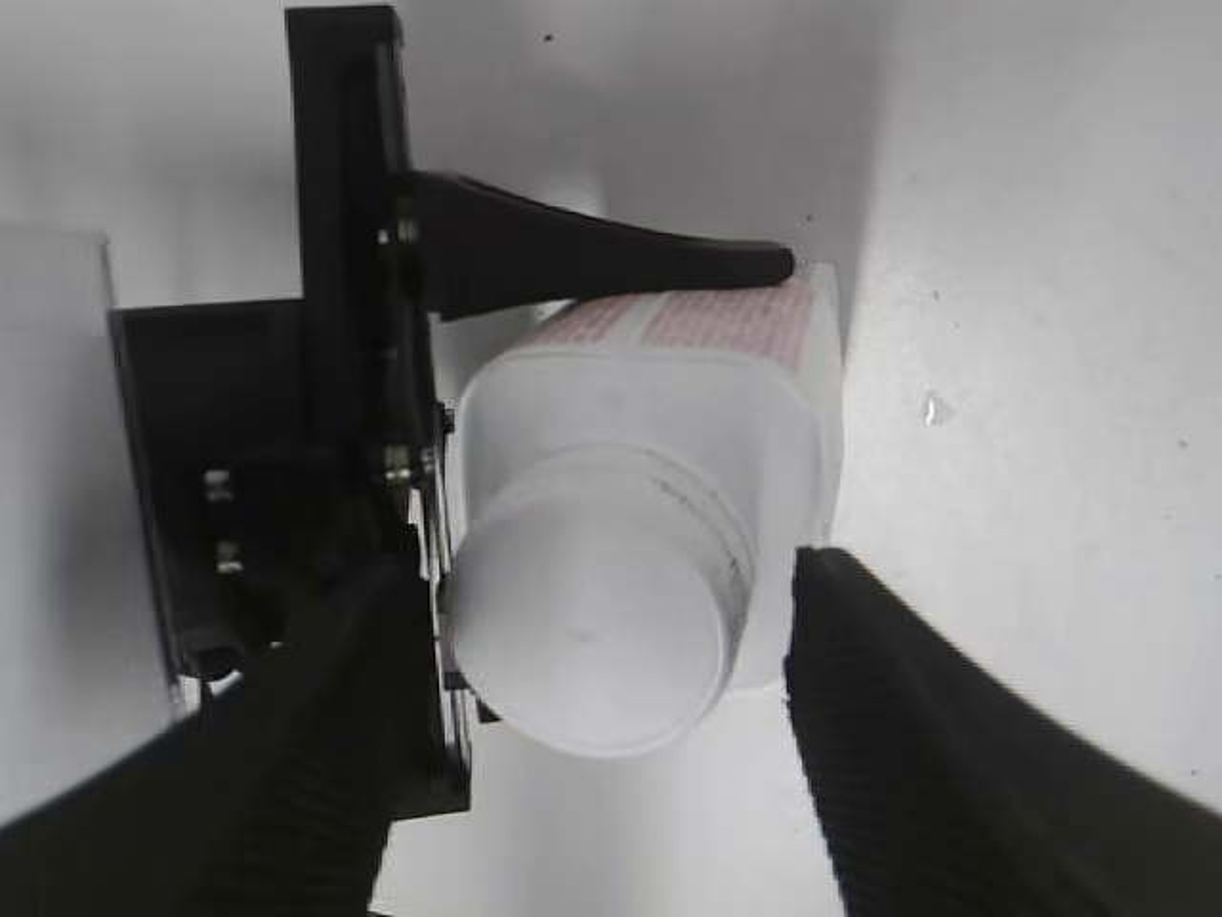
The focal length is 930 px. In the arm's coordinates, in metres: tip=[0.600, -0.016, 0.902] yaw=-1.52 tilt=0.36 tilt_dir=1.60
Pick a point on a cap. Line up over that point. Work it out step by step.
Cap: pixel (594, 631)
Where the gripper would land: (606, 620)
Error right in the picture ≈ 0.002 m
Error up in the picture ≈ 0.006 m
Picture right, in the arm's axes = (cos(yaw), sin(yaw)) = (cos(-1.52), sin(-1.52)) = (0.051, -0.999)
Picture up, in the arm's axes = (-sin(yaw), cos(yaw)) = (0.999, 0.051)
Move = error right × picture right + error up × picture up = 0.002 × (0.051, -0.999) + 0.006 × (0.999, 0.051) = (0.006, -0.002) m
New position = tip + move = (0.600, -0.016) + (0.006, -0.002) = (0.606, -0.018) m
Distance to move = √(0.006² + (-0.002)²) = 0.006 m
Lined up already (within 0.02 m)? 0.006 < 0.02, so yes
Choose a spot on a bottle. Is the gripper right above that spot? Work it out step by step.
Bottle: pixel (650, 442)
Where the gripper would land: (606, 620)
Error right in the picture ≈ 0.003 m
Error up in the picture ≈ 0.023 m
Picture right, in the arm's axes = (cos(yaw), sin(yaw)) = (cos(-1.52), sin(-1.52)) = (0.051, -0.999)
Picture up, in the arm's axes = (-sin(yaw), cos(yaw)) = (0.999, 0.051)
Move = error right × picture right + error up × picture up = 0.003 × (0.051, -0.999) + 0.023 × (0.999, 0.051) = (0.023, -0.002) m
New position = tip + move = (0.600, -0.016) + (0.023, -0.002) = (0.623, -0.018) m
Distance to move = √(0.023² + (-0.002)²) = 0.023 m
Lined up (within 0.02 m)? 0.023 ≥ 0.02, so no
